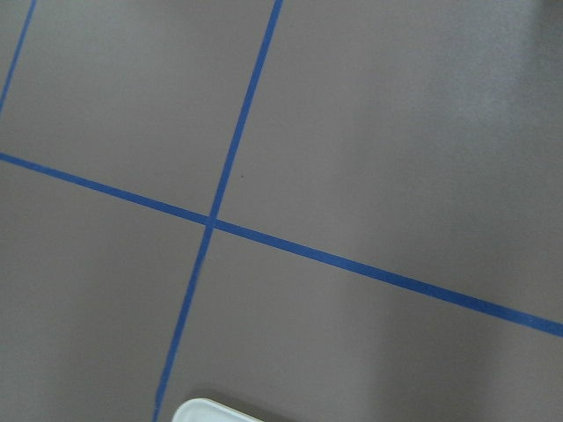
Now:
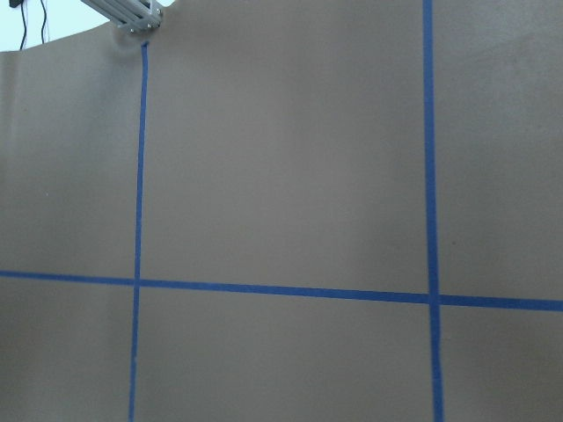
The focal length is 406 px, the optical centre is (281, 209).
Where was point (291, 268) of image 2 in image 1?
[110, 168]
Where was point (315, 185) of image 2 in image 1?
[153, 96]
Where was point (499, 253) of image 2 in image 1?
[272, 194]
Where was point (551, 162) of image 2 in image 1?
[338, 123]
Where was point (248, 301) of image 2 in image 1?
[67, 189]
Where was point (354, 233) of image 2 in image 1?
[169, 148]
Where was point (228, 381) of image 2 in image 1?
[29, 257]
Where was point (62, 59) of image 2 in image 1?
out of view
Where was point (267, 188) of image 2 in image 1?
[115, 90]
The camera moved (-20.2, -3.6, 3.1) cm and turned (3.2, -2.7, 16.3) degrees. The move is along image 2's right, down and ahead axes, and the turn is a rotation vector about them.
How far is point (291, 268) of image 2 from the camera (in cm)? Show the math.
In image 1: (110, 168)
Lens distortion: small
Without the rotation = (110, 168) rotated by (-3.2, 2.7, -16.3) degrees = (131, 237)
Parallax in x = 131 - 291 = -160 px
Pixels from centre = 131 - 281 = -150 px
Depth = (focal length * move right - pixels from centre * move ahead) / parallax = (406 * (-20.2) - (-150) * 3.1) / (-160) = (-8201.2 - (-465)) / (-160) = -7736.2 / (-160) = 48.4 cm
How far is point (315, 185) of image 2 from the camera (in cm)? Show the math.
In image 1: (153, 96)
Lens distortion: small
Without the rotation = (153, 96) rotated by (-3.2, 2.7, -16.3) degrees = (152, 158)
Parallax in x = 152 - 315 = -163 px
Pixels from centre = 152 - 281 = -129 px
Depth = (focal length * move right - pixels from centre * move ahead) / parallax = (406 * (-20.2) - (-129) * 3.1) / (-163) = (-8201.2 - (-399.9)) / (-163) = -7801.3 / (-163) = 47.9 cm
